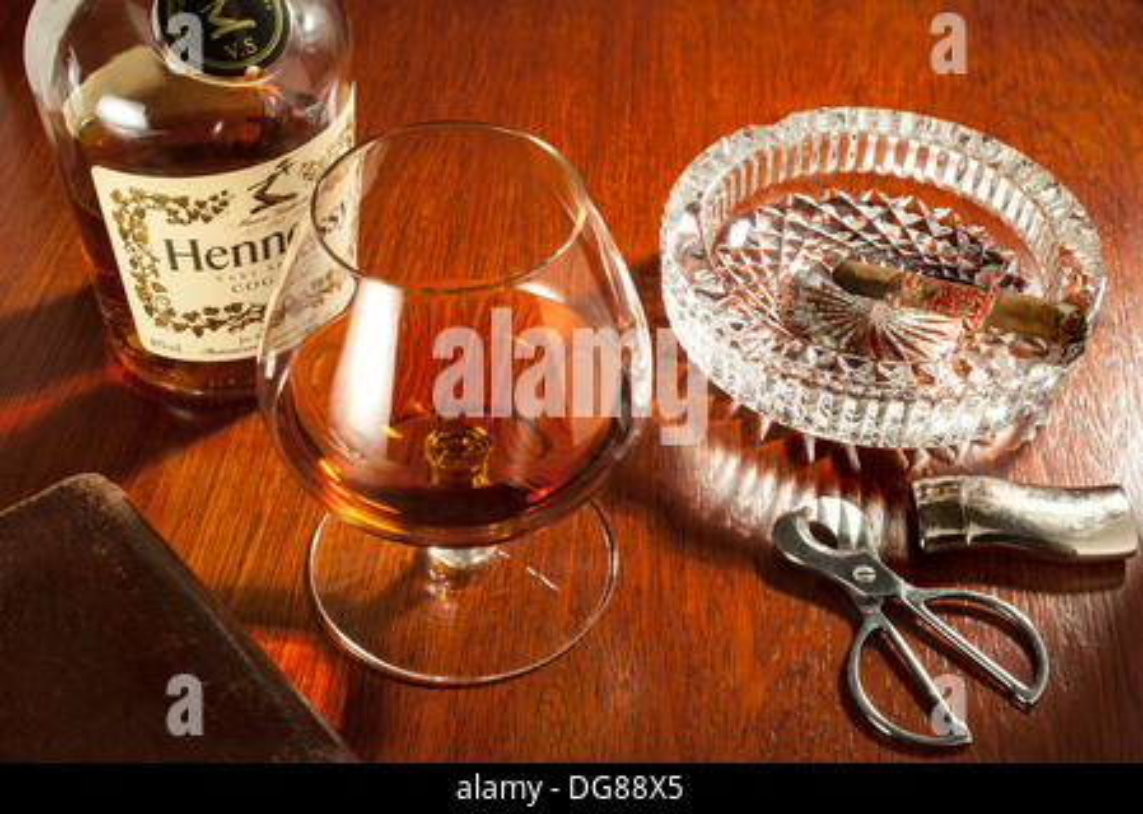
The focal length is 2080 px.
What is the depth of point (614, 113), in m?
0.709
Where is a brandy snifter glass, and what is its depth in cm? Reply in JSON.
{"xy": [454, 398], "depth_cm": 55.0}
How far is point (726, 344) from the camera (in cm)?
59.1
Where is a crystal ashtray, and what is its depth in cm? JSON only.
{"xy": [876, 220], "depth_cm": 67.2}
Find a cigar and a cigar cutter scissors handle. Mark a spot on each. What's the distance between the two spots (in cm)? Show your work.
Cigar: at (966, 301), depth ≈ 62.2 cm
Cigar cutter scissors handle: at (915, 601), depth ≈ 55.5 cm
Difference across the image ≈ 8.8 cm
Depth difference = 62.2 − 55.5 = 6.7 cm
Straight-line distance = √(difference across the image² + depth difference²) = √(8.8² + 6.7²) = 11.1 cm
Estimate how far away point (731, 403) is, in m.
0.614
